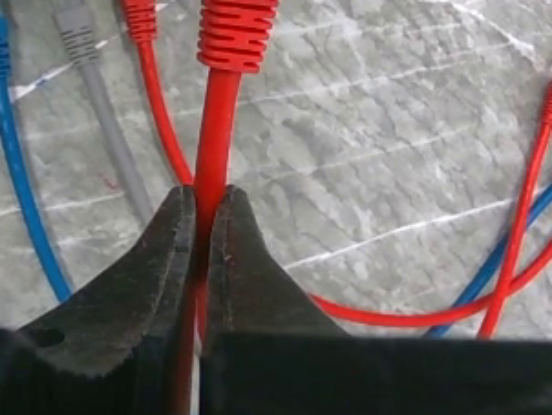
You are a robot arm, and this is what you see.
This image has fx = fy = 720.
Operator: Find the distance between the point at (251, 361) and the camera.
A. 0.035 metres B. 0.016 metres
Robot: A
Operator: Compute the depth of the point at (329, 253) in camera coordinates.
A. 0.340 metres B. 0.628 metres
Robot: A
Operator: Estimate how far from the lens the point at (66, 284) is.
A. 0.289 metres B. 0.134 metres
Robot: A
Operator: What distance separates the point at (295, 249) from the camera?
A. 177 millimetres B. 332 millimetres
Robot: B
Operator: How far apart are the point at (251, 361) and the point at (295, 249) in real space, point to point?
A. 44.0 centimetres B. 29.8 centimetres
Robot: B
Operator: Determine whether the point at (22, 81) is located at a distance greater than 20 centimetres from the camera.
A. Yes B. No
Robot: A
